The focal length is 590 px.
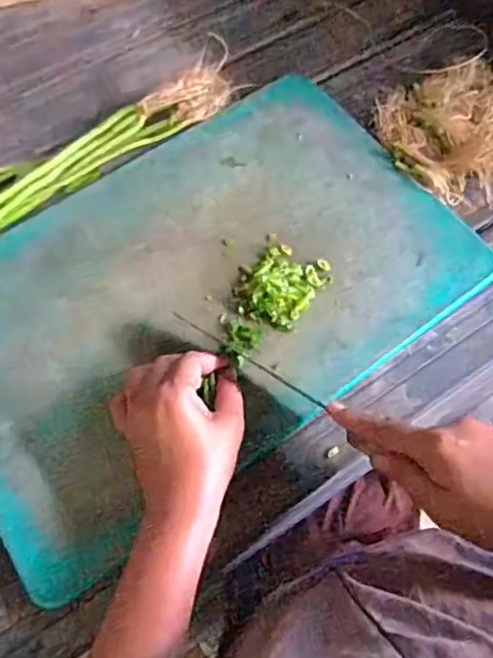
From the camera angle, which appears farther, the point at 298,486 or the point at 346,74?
the point at 346,74

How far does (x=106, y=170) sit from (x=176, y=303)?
17.4cm

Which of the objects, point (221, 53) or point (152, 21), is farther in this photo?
point (152, 21)

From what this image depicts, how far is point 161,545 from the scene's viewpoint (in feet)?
1.279

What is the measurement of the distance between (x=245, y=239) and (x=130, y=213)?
0.362 ft

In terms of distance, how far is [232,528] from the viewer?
442mm

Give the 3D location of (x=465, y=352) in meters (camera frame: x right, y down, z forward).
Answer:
(0.185, 0.019, 0.488)

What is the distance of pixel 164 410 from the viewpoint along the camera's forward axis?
1.312 ft

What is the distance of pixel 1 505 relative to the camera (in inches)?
17.47

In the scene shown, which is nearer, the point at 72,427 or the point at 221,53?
the point at 72,427

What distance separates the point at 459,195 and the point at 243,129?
215 millimetres

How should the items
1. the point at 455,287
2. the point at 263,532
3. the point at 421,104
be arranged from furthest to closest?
the point at 421,104, the point at 455,287, the point at 263,532

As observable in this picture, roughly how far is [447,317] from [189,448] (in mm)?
241

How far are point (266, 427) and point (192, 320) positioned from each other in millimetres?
108

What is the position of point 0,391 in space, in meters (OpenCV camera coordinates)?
(-0.190, 0.048, 0.479)

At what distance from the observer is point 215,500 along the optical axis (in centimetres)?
40.6

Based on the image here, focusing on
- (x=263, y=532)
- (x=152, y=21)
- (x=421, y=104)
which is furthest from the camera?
(x=152, y=21)

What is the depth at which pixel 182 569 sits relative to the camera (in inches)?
15.30

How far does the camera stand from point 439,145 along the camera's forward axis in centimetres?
54.1

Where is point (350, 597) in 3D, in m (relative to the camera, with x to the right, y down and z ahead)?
(0.059, 0.151, 0.335)

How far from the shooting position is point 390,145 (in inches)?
21.79

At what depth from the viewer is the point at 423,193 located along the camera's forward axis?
52.7 cm

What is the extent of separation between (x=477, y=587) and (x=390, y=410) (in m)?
0.149
